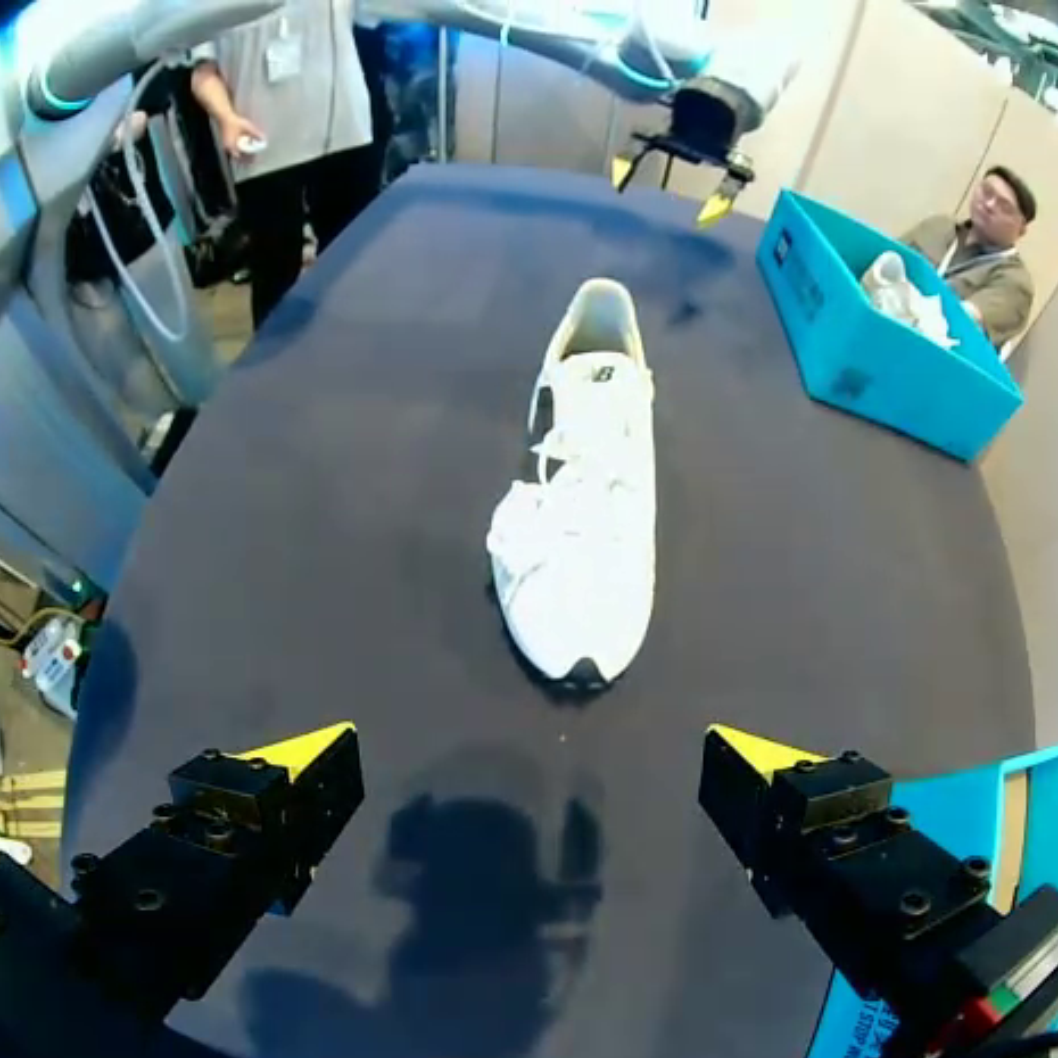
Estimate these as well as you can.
How wide do my fingers need to spread to hold the white shoe?
a: 0.13 m
b: 0.09 m
-> b
Compute the depth of the box at (x=868, y=365) in camera coordinates.
a: 0.05 m
b: 0.39 m
c: 0.19 m
d: 0.09 m
-> b
